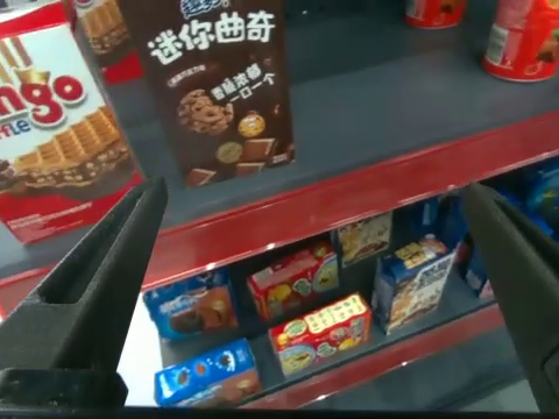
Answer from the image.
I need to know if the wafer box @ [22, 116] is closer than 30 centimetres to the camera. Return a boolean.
True
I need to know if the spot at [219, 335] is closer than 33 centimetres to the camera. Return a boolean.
False
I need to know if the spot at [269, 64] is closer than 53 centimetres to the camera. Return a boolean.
True
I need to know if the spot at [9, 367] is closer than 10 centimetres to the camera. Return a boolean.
True
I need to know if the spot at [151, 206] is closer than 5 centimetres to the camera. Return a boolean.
False
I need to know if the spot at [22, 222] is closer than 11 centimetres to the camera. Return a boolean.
False
